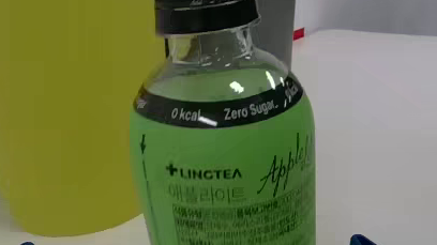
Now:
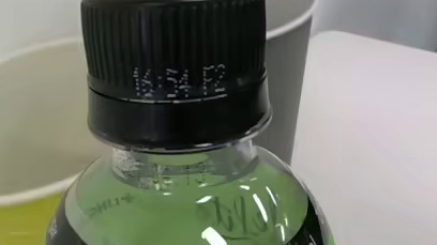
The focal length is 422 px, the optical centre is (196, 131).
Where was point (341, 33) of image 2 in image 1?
[340, 30]
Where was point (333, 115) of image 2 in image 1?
[334, 75]
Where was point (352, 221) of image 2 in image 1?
[356, 138]
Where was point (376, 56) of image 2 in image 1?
[376, 40]
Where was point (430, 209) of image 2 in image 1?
out of view
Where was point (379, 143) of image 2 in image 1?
[382, 89]
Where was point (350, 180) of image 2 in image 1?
[353, 112]
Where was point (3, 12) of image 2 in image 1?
out of view
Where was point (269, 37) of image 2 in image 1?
out of view
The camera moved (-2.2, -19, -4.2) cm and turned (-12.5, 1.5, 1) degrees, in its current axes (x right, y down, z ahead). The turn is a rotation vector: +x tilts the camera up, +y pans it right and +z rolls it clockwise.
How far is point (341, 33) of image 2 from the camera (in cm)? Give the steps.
Same point in image 1: (340, 30)
Lens distortion: small
With the camera's turn undone = (340, 30) rotated by (12.5, -1.5, -1) degrees = (336, -76)
Parallax in y = -76 − 33 = -109 px
Pixels from centre = -76 − 131 = -207 px
Depth = (focal length × move down − pixels from centre × move ahead) ÷ parallax = (422 × (-19) − (-207) × (-4.2)) ÷ (-109) = (-8018 − 869.4) ÷ (-109) = -8887.4 ÷ (-109) = 81.5 cm
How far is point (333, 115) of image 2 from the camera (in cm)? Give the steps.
Same point in image 1: (334, 75)
Lens distortion: small
With the camera's turn undone = (334, 75) rotated by (12.5, -1.5, -1) degrees = (327, -25)
Parallax in y = -25 − 115 = -140 px
Pixels from centre = -25 − 131 = -156 px
Depth = (focal length × move down − pixels from centre × move ahead) ÷ parallax = (422 × (-19) − (-156) × (-4.2)) ÷ (-140) = (-8018 − 655.2) ÷ (-140) = -8673.2 ÷ (-140) = 62.0 cm
